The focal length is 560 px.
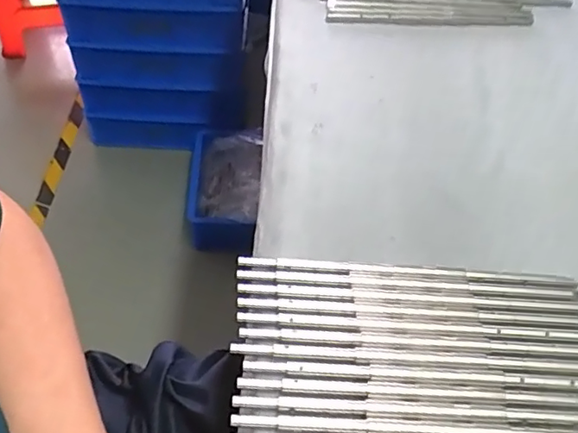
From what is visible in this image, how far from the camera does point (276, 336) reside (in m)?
0.317

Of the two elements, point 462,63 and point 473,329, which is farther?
point 462,63

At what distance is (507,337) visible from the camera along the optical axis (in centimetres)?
33.1

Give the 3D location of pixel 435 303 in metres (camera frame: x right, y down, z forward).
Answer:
(0.088, 0.052, 0.341)

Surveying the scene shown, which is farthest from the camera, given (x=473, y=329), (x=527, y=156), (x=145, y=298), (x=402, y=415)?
(x=145, y=298)

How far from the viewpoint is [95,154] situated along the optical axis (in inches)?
57.52

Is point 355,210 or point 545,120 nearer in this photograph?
point 355,210

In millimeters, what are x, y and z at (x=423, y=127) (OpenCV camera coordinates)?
(109, -73, 462)

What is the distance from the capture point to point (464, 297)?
0.346m

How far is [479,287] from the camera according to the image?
0.352 meters

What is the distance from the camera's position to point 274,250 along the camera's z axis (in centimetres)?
36.3

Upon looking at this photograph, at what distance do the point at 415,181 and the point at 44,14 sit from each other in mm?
1510

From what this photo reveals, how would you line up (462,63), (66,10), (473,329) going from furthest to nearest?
(66,10) > (462,63) > (473,329)

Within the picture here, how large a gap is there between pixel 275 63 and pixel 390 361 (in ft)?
1.006

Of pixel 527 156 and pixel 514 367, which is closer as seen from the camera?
pixel 514 367

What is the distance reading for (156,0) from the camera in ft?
3.781

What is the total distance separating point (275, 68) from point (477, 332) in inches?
11.48

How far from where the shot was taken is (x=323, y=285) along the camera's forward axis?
0.343 m

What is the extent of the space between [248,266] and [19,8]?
1623mm

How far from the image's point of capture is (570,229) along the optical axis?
390 mm

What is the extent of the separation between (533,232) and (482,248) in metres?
0.042

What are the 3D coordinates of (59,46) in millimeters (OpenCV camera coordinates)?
(-804, -597, 1928)

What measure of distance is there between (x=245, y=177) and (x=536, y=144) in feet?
2.780
